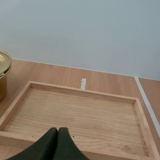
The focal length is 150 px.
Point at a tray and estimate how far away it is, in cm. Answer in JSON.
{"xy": [78, 114], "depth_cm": 30.2}
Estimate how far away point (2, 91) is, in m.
0.309
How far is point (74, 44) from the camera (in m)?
0.439
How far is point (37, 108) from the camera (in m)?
0.302
